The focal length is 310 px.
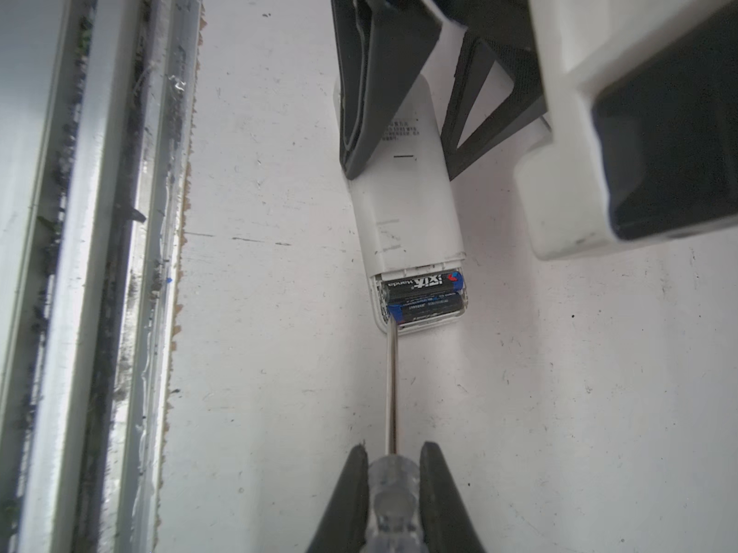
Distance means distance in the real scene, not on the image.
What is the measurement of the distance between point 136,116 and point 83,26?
0.04m

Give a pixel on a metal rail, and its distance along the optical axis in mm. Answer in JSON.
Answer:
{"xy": [54, 287], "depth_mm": 121}

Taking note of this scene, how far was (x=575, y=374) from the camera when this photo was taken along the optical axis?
198 millimetres

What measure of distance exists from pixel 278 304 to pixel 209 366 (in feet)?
0.12

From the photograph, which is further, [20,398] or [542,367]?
[542,367]

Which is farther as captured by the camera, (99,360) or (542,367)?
(542,367)

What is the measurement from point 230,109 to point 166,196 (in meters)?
0.05

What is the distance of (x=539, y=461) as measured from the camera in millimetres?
175

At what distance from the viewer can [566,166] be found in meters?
0.07

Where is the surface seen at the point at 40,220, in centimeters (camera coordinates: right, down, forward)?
(-12.4, -1.9, 12.4)

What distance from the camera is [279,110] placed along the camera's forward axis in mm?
167

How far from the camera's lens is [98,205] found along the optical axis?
13.1cm

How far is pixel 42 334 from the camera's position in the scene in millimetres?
117

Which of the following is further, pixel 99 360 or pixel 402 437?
pixel 402 437

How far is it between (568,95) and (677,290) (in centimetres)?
31.2

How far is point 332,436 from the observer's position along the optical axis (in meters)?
0.14

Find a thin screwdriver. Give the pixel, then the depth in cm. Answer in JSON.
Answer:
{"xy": [391, 483], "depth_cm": 7.4}

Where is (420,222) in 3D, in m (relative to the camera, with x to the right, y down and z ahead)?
(0.028, -0.026, 0.159)

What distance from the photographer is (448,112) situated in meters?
0.17
